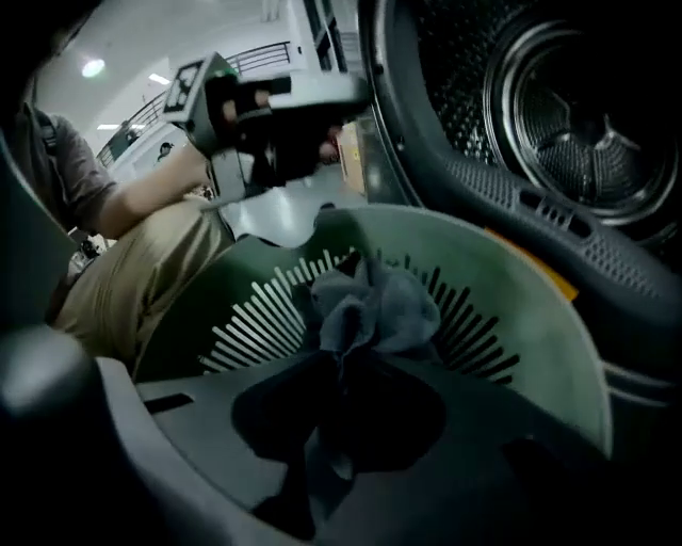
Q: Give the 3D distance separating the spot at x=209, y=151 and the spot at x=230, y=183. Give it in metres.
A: 0.035
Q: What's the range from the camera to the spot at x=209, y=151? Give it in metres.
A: 0.095
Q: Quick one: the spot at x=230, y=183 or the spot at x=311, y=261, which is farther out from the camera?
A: spot at x=311, y=261
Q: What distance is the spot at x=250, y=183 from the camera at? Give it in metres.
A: 0.124
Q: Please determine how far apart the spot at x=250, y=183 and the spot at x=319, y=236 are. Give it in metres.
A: 0.111
